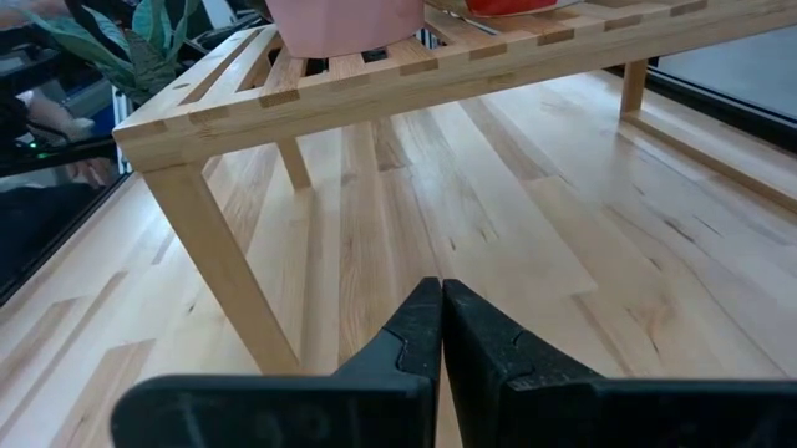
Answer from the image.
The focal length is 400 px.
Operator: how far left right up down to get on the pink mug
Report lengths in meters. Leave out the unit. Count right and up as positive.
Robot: (-0.047, +0.078)
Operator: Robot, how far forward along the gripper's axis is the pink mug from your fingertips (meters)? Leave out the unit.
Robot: 0.118
